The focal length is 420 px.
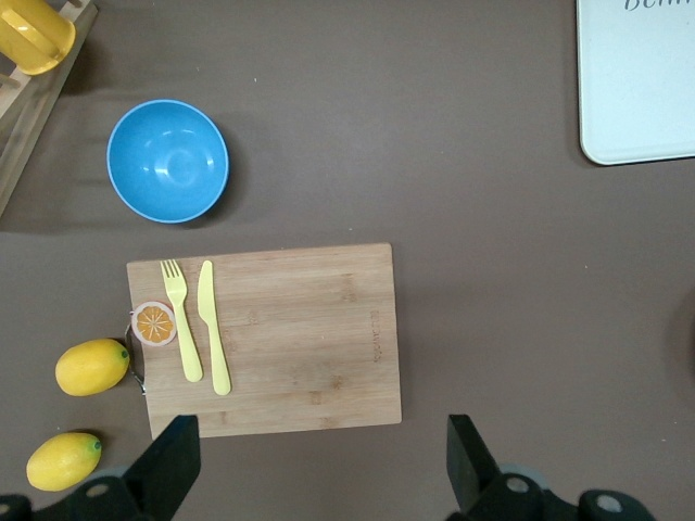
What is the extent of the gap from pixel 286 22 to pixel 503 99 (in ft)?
0.912

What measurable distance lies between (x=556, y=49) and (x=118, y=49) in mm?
527

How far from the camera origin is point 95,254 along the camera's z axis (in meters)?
0.530

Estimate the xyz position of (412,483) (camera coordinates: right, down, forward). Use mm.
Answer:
(84, 300, 575)

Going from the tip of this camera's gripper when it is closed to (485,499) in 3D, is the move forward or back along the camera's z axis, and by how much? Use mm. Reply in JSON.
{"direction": "back", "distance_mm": 64}

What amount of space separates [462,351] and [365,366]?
12.9cm

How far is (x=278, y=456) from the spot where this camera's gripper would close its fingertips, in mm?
457

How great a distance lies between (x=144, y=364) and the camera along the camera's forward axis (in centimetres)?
53.7

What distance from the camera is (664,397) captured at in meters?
0.564

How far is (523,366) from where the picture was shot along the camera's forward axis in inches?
21.88

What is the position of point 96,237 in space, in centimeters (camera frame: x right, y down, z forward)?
(-32.2, -3.6, 52.7)

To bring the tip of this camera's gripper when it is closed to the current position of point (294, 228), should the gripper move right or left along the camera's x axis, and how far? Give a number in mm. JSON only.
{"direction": "left", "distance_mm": 60}

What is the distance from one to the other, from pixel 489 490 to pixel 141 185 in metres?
0.500

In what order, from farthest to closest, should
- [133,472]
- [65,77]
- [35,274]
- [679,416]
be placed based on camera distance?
[679,416] > [35,274] > [65,77] > [133,472]

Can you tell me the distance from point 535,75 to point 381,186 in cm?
23.0

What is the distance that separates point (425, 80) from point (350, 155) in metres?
0.128

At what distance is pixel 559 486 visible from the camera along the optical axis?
57.9 centimetres

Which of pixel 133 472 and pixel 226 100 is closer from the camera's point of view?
pixel 133 472

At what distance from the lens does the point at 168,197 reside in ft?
1.649

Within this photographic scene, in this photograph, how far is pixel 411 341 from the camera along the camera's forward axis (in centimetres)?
54.9

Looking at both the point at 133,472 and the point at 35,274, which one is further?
the point at 35,274

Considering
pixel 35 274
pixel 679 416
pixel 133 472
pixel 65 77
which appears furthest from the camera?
pixel 679 416

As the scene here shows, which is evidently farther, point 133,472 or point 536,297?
point 536,297

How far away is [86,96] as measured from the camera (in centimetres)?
50.6

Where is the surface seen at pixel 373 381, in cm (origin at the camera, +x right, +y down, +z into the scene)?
(2.8, 15.0, 54.2)

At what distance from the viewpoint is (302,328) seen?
53.1cm

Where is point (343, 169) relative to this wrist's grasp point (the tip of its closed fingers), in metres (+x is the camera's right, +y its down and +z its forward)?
(0.001, -0.180, 0.356)
